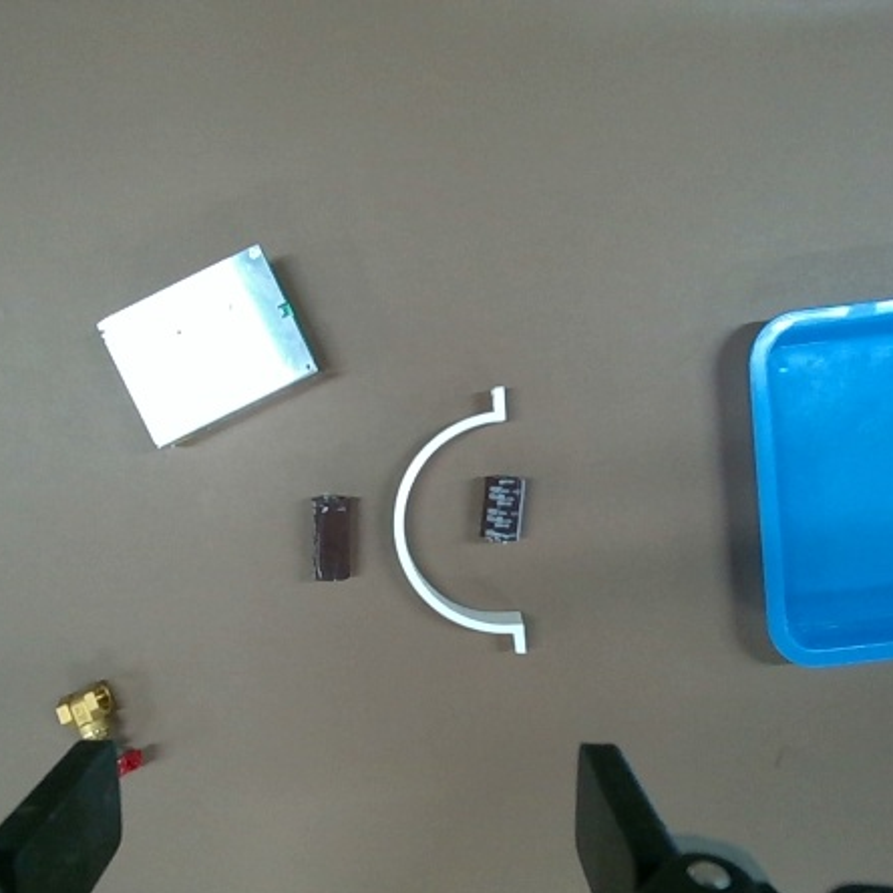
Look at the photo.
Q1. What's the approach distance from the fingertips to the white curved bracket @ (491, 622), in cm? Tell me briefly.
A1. 41.7 cm forward.

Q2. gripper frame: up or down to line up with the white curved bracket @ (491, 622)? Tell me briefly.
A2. Move down.

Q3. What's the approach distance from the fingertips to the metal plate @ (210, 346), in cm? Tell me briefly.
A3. 40.2 cm forward.

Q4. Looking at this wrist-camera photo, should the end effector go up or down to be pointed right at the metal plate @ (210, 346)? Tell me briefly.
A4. Direction: up.

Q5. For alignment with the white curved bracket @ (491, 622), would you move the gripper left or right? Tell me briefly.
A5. Right, I think.

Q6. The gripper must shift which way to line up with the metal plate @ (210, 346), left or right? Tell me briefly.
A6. Looks like left.

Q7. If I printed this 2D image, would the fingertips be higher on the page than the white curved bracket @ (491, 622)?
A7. No.

